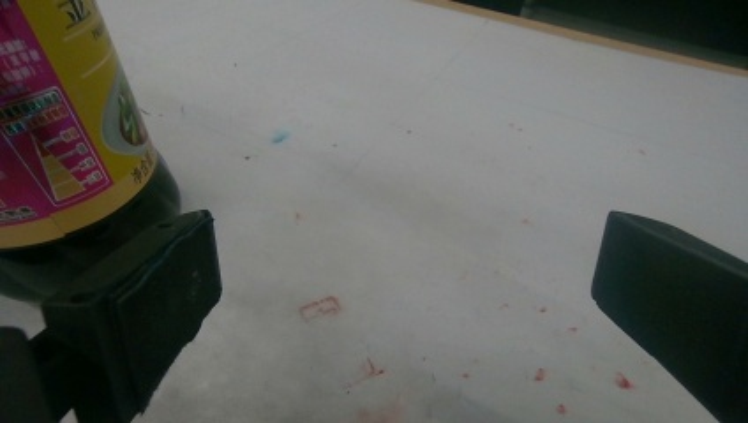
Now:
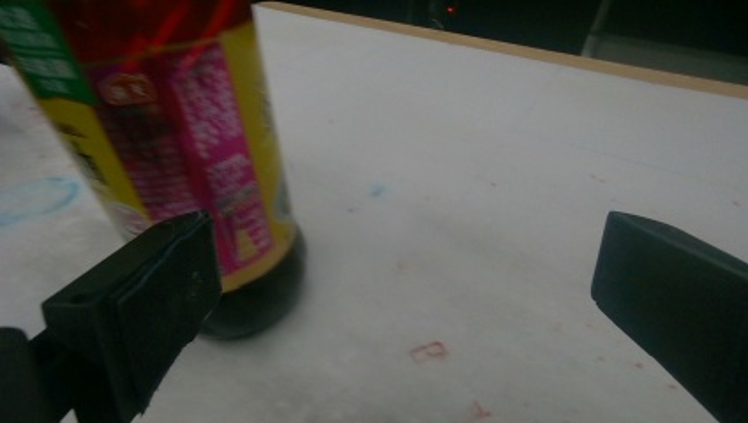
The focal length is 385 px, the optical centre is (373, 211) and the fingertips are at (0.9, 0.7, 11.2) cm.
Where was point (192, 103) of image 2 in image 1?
out of view
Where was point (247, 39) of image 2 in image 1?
out of view
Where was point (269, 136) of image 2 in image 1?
[79, 28]
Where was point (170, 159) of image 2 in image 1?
out of view
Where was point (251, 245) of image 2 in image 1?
[71, 179]
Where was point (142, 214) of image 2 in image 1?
out of view
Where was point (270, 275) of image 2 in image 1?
[108, 221]
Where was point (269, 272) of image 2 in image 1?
[107, 217]
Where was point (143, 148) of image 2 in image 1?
out of view
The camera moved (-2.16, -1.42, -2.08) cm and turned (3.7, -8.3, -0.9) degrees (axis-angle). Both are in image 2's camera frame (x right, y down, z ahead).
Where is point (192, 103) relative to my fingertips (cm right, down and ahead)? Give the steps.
Same point in image 1: out of view, so can't triangulate
Depth: about 9.6 cm
Right of the camera = (x - centre x) * depth / focal length = (192 - 373) * 9.6 / 385 = -4.5 cm
Down from the camera = (y - centre y) * depth / focal length = (103 - 211) * 9.6 / 385 = -2.7 cm
Offset = (right, down, depth) - fingertips = (-4.5, -2.7, 9.6) - (0.9, 0.7, 11.2) = (-5.4, -3.4, -1.6) cm
If I closed now, would that point be between the fingertips? no
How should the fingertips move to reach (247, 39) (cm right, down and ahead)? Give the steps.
Same point in image 1: out of view, so can't triangulate
Depth: about 10.4 cm
Right of the camera = (x - centre x) * depth / focal length = (247 - 373) * 10.4 / 385 = -3.4 cm
Down from the camera = (y - centre y) * depth / focal length = (39 - 211) * 10.4 / 385 = -4.6 cm
Offset = (right, down, depth) - fingertips = (-3.4, -4.6, 10.4) - (0.9, 0.7, 11.2) = (-4.3, -5.3, -0.8) cm
If I closed now, would that point be between the fingertips? no
